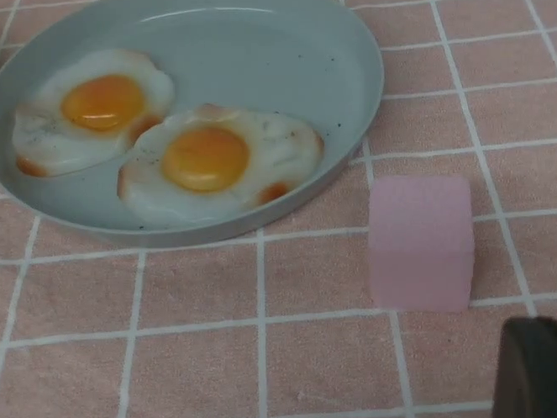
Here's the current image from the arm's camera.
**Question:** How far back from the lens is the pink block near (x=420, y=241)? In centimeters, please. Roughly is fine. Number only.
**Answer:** 26

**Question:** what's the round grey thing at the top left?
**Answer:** a shallow pan or plate

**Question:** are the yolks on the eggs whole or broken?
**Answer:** whole

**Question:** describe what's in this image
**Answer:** A round grey dish with two fried eggs, probably toys, sits beside a pink block on a pink cloth with a white grid, with a dark object at the lower right edge.

